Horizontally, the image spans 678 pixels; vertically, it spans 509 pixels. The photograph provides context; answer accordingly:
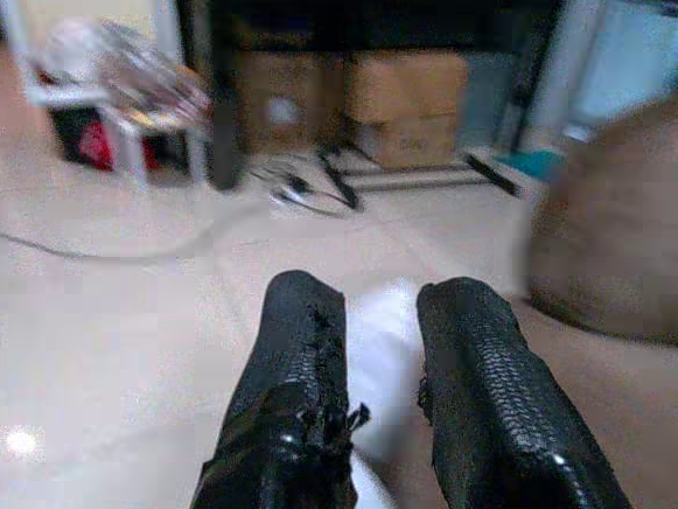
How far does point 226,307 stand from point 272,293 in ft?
3.627

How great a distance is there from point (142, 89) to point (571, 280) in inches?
52.56

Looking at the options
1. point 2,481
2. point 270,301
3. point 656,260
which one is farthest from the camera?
point 2,481

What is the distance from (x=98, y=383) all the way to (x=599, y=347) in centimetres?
88.9

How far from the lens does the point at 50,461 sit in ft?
2.697

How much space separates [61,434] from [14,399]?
0.454 ft

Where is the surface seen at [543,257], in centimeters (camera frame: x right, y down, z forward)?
(25.3, 0.4, 58.5)

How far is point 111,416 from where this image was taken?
894mm

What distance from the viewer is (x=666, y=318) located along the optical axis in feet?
1.852

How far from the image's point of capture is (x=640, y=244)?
0.535 m

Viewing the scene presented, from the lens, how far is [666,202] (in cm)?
52.0

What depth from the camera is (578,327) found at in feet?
1.943

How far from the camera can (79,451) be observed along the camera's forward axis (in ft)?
2.752

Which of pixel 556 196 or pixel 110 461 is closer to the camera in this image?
pixel 556 196

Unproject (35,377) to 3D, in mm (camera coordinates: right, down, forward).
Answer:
(-604, 245, 954)

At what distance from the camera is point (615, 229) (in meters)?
0.535

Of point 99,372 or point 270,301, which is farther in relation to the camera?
point 99,372

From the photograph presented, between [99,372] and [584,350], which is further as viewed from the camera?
[99,372]

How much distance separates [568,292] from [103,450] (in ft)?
2.633

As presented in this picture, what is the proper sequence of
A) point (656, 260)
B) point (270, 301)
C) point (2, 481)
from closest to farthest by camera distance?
point (270, 301)
point (656, 260)
point (2, 481)

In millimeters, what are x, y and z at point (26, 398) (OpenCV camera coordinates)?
(-598, 276, 916)

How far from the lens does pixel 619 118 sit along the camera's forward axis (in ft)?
1.863

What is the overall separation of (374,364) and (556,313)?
254 millimetres
